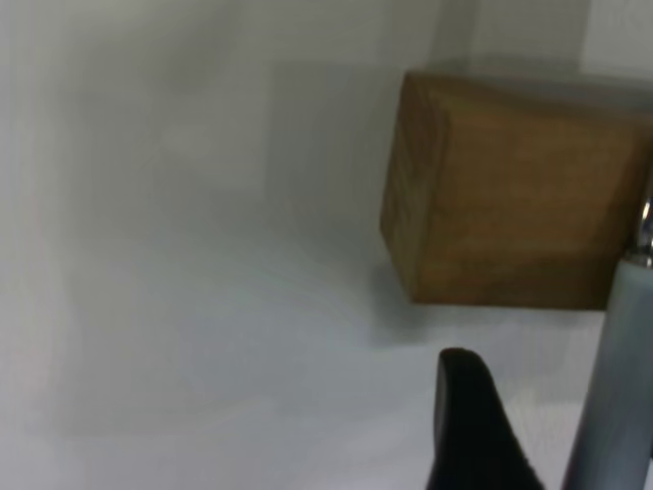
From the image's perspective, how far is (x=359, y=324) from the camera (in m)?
0.154

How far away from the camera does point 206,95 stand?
0.411 feet

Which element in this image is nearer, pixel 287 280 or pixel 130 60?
pixel 130 60

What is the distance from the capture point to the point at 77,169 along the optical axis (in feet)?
0.424

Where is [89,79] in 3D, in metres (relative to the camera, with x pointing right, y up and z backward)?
(-0.047, 0.033, -0.122)

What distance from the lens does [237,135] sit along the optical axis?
0.130 metres

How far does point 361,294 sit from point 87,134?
0.070 metres

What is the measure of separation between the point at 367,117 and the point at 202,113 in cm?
3.4

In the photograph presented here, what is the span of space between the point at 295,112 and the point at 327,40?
0.015 metres

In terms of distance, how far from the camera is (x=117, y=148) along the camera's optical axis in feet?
0.420

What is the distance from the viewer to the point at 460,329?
15.7 centimetres

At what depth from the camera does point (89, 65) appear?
0.121 m

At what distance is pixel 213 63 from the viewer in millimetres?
123

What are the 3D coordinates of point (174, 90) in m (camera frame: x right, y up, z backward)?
(-0.031, 0.032, -0.124)

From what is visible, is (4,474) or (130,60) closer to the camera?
(130,60)

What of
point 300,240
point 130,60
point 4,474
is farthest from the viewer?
point 4,474

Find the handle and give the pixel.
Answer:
[610, 387]
